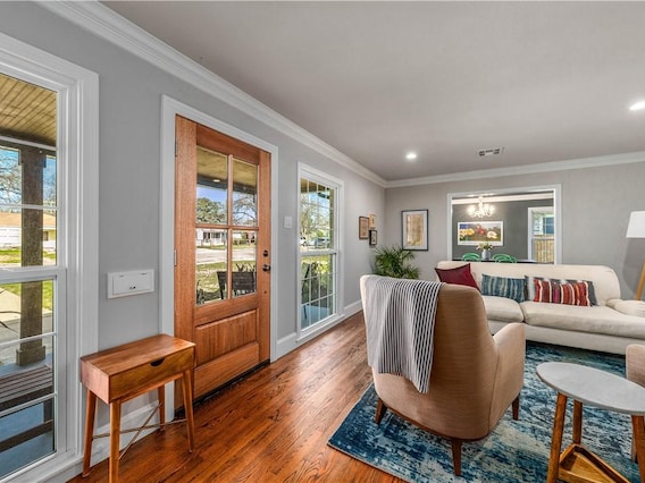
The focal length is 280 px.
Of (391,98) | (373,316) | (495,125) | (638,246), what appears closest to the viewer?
(373,316)

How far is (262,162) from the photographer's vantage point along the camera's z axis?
8.59ft

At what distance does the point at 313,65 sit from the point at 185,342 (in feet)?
6.49

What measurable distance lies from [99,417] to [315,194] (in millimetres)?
2819

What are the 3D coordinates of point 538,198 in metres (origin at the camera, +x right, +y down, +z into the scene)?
(5.67, -1.11, 7.23)

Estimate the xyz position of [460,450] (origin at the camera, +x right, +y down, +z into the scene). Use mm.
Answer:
(701, 1063, 1408)

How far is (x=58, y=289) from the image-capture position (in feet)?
4.68

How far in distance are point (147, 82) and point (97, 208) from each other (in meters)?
0.85

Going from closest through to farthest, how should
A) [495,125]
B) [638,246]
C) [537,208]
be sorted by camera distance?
[495,125] < [638,246] < [537,208]

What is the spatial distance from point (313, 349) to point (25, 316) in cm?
229

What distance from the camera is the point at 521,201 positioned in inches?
293

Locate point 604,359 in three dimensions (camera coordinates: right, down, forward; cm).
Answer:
(281, 118, 274)

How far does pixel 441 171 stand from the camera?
4.88 meters

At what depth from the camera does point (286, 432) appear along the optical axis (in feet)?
5.71

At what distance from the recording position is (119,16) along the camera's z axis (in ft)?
5.09

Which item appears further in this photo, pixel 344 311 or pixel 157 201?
pixel 344 311

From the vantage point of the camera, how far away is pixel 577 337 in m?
2.79

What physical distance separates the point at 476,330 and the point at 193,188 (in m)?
1.95

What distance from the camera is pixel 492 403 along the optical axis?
1413 mm

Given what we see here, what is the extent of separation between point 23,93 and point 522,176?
562cm

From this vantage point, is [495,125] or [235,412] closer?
[235,412]

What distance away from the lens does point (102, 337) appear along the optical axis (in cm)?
155

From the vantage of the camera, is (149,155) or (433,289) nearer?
(433,289)
